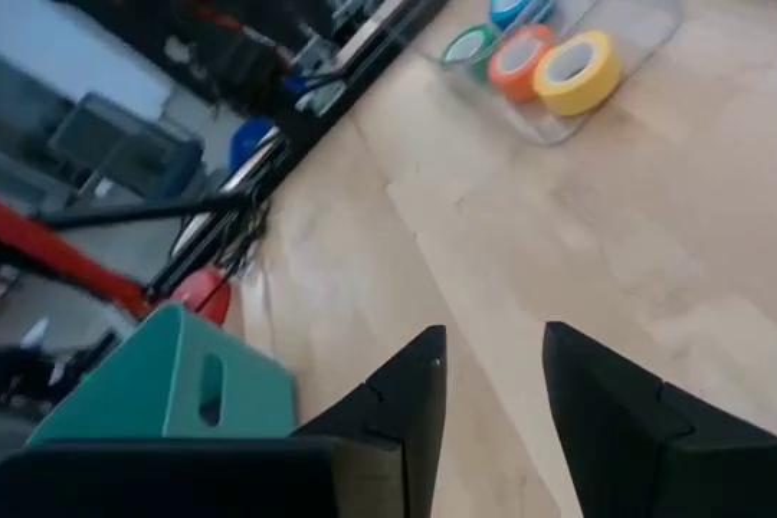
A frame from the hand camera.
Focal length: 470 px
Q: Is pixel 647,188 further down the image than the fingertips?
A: No.
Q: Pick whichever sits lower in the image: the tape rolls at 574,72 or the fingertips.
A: The fingertips are lower in the image.
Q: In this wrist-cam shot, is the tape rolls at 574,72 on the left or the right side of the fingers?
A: Should be right.
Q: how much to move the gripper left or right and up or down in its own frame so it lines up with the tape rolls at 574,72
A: It's 3.3 in to the right and 2.6 in up in the gripper's frame.
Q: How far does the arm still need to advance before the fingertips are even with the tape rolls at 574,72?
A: It's 11.2 in.
